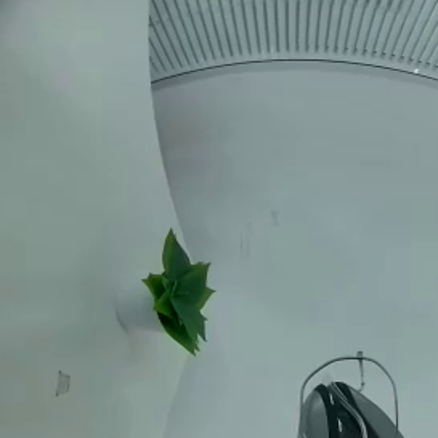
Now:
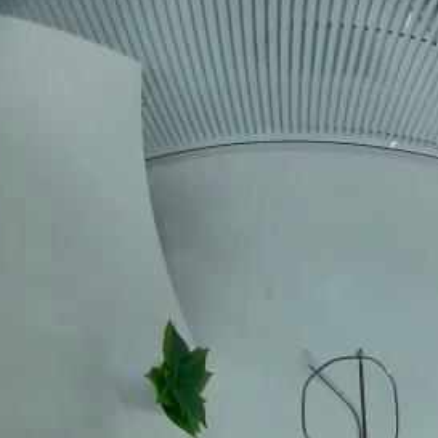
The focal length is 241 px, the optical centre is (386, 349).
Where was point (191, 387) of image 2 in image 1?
[191, 301]
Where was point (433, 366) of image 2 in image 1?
out of view
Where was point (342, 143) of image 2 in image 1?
[362, 65]
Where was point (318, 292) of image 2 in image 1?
[326, 219]
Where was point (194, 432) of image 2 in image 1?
[193, 347]
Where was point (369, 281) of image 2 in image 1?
[380, 211]
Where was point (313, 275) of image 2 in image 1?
[322, 200]
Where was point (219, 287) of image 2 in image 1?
[222, 211]
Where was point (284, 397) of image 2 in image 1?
[286, 324]
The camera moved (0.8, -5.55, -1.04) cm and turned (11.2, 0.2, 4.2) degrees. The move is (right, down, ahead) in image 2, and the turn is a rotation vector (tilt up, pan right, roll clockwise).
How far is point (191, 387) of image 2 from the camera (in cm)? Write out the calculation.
Same point in image 1: (191, 301)
Lens distortion: too large to triangulate
Estimated depth ≈ 33.8 cm
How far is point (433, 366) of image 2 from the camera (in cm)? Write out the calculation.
Same point in image 1: out of view, so can't triangulate
Estimated depth ≈ 72.0 cm
